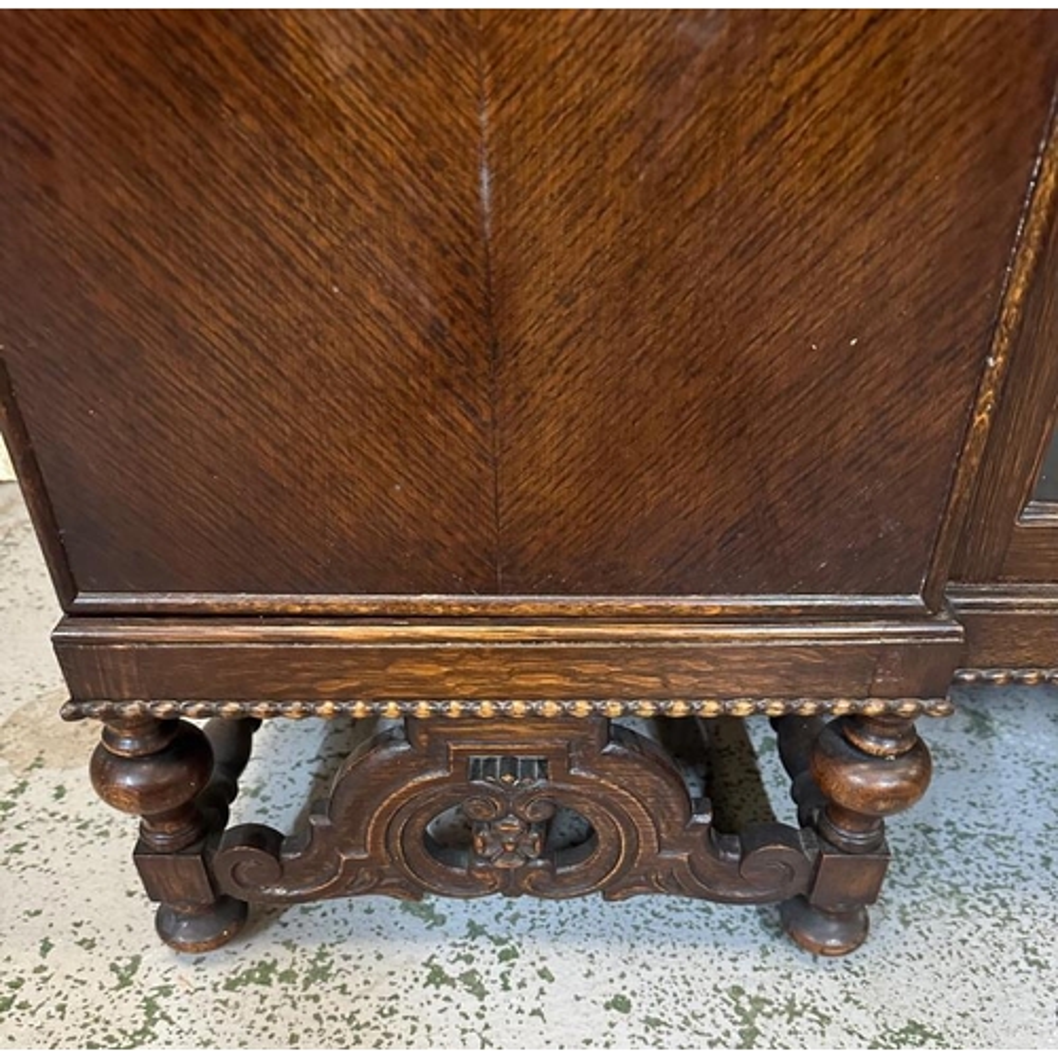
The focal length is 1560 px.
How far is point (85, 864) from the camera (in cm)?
100.8
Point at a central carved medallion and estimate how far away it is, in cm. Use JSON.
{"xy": [508, 811], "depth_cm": 88.6}
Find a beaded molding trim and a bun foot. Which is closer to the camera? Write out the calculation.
Beaded molding trim: pixel (525, 705), depth ≈ 81.3 cm
Bun foot: pixel (202, 925), depth ≈ 94.3 cm
Depths: 81.3 < 94.3
Closer: beaded molding trim
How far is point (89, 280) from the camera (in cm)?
70.6
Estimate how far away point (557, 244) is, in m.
0.695
